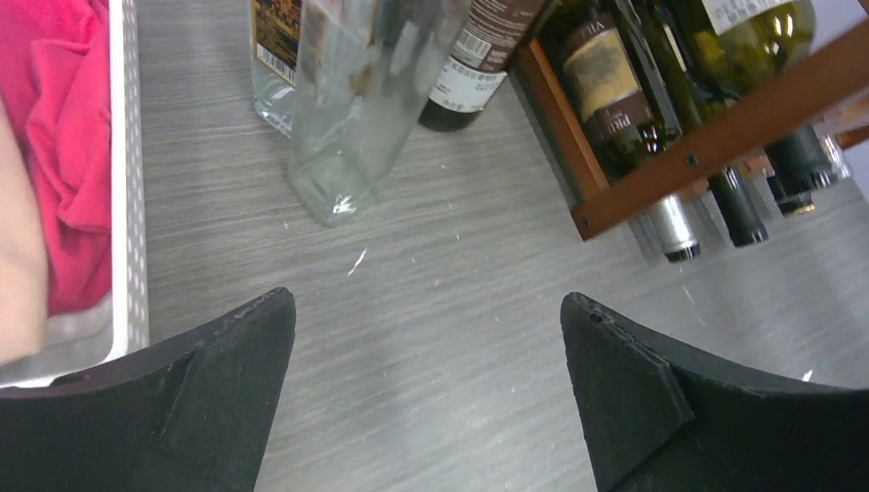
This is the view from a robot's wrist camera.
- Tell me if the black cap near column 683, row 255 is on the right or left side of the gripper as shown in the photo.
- right
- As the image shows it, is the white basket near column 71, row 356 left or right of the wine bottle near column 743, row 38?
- left
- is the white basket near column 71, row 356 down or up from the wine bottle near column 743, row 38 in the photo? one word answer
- down
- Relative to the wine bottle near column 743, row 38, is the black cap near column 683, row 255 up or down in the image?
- down
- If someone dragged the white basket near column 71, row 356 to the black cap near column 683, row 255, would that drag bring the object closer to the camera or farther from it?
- farther
